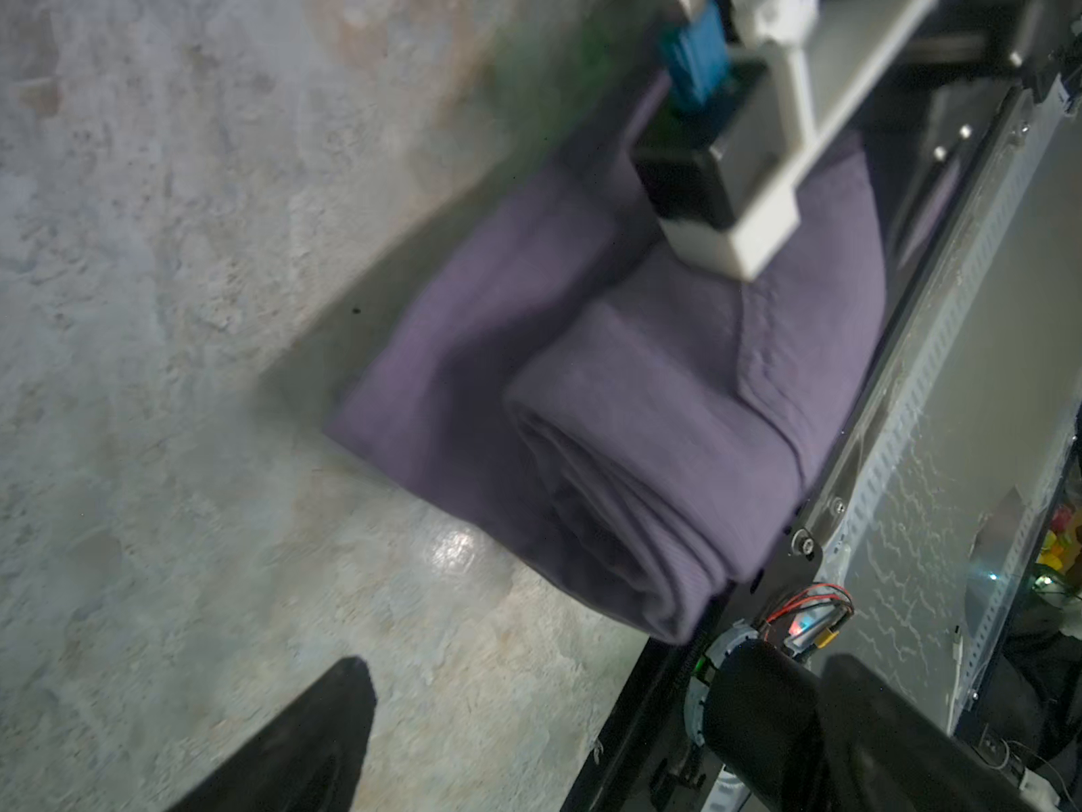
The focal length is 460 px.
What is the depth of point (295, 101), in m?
0.128
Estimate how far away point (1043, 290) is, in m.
0.464
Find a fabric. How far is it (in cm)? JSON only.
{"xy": [601, 398], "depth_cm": 12.9}
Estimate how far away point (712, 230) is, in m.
0.125
